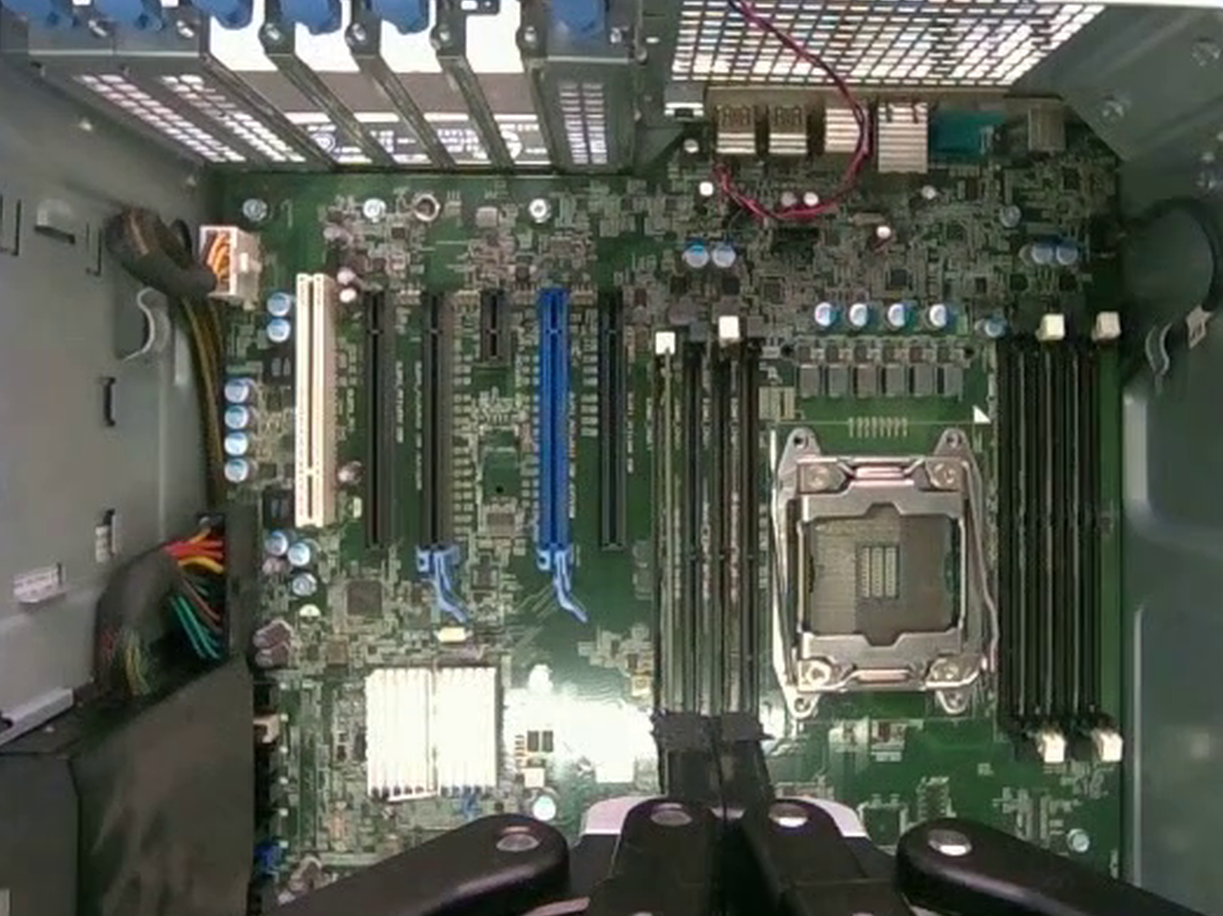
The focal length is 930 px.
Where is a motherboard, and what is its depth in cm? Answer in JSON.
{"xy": [605, 450], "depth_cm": 32.4}
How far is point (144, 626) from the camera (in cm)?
26.1
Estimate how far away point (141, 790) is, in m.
0.233
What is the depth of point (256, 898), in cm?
31.8
